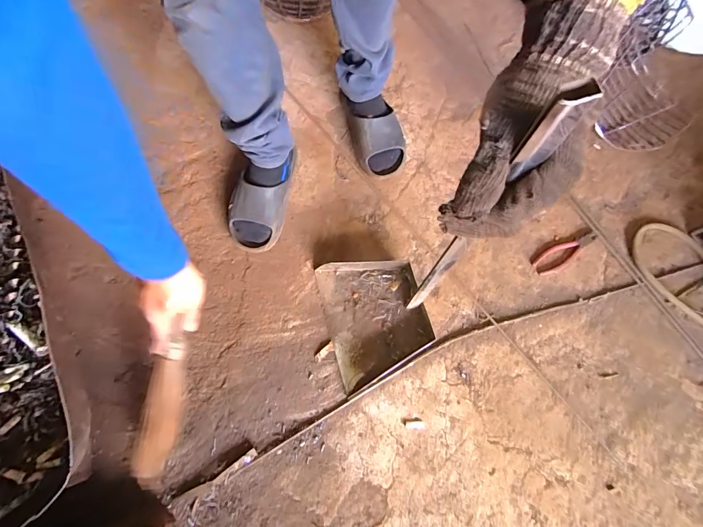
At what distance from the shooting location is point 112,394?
2.014ft

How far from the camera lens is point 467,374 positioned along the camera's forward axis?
2.196 ft

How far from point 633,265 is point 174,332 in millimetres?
892

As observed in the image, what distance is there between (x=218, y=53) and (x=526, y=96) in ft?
1.512

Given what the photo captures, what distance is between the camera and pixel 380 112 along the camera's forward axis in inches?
30.93

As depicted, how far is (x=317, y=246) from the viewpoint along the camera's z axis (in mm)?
743

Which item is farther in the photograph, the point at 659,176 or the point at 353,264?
the point at 659,176

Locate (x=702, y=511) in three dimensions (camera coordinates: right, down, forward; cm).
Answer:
(60.9, 43.0, 60.7)

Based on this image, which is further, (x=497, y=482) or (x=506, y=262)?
(x=506, y=262)

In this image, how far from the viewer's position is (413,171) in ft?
2.704

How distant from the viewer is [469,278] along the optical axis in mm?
737

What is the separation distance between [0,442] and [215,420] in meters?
0.282

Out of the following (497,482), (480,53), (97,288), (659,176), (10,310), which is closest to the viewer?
(10,310)

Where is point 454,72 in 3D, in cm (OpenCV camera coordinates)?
(27.8, -51.6, 94.5)

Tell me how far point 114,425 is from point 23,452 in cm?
20.7

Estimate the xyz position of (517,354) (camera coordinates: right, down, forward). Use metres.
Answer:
(0.323, 0.176, 0.679)

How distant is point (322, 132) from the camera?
840 millimetres

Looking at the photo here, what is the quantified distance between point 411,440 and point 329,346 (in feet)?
0.723

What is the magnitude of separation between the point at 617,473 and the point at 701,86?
965 mm

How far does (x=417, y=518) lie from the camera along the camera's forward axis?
0.583m

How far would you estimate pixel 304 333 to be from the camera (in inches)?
26.96

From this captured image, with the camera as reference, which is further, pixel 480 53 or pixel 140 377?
pixel 480 53

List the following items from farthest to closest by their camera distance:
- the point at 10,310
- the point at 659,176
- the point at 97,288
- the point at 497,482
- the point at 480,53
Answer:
the point at 480,53 > the point at 659,176 > the point at 97,288 > the point at 497,482 > the point at 10,310
